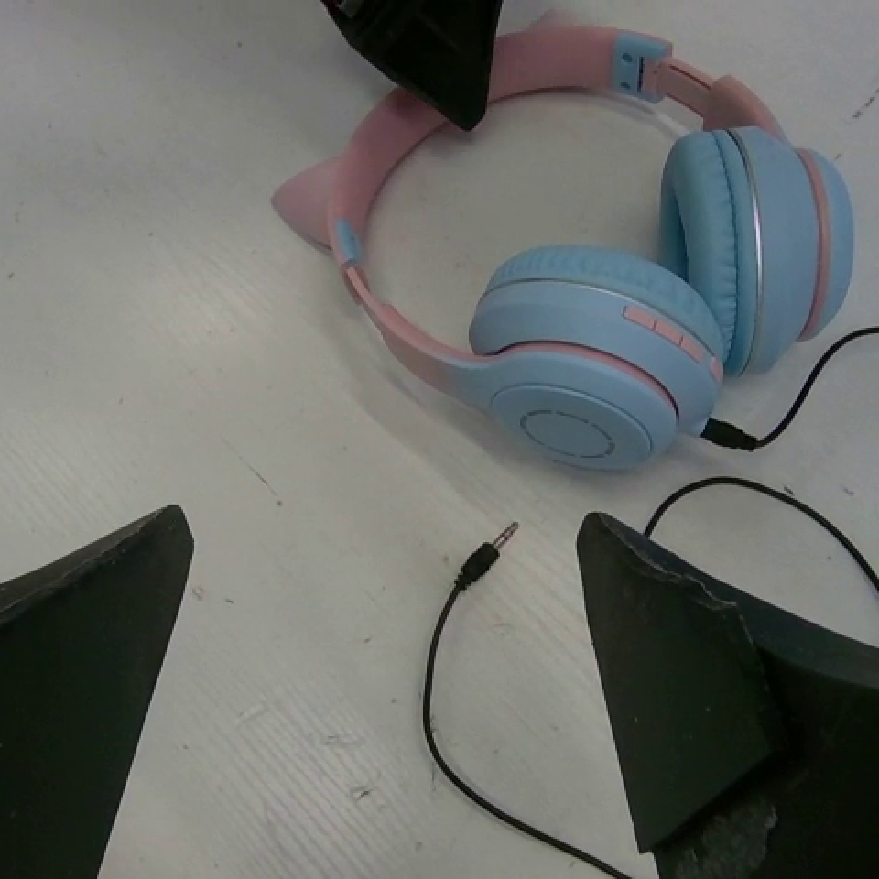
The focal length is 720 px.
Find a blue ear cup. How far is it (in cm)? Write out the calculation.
Position in the image: (618, 339)
Opposite edges: (471, 333), (719, 382)
Apparent span = sqrt((719 - 471)^2 + (382 - 333)^2) = 253 px
Physical span: about 8.3 cm
Distance = focal length * physical span / apparent span = 720 * 8.3 / 253 = 23.6 cm
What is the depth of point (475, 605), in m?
0.27
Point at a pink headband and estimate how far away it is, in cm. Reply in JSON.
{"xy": [548, 55], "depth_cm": 32.4}
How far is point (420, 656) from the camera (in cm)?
27.0
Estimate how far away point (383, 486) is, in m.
0.29
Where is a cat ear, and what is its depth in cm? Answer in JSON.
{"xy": [299, 200], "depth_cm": 33.9}
